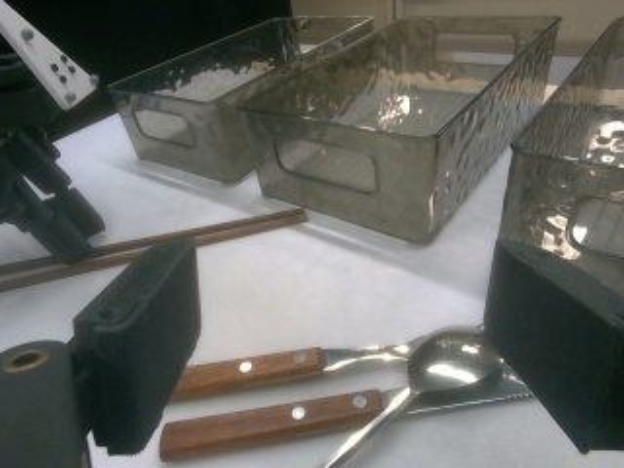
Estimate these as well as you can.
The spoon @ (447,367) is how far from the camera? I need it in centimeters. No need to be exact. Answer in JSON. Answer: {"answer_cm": 20}
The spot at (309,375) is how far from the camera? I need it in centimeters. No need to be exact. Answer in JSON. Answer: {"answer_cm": 20}
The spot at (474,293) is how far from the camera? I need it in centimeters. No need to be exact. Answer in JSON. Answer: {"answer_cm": 24}
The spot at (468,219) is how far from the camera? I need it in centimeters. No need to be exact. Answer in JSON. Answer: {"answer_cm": 29}
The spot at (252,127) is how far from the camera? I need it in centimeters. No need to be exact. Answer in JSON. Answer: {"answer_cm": 31}
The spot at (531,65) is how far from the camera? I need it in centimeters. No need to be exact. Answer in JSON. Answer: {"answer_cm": 33}
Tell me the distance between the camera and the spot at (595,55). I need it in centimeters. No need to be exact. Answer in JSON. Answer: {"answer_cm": 31}
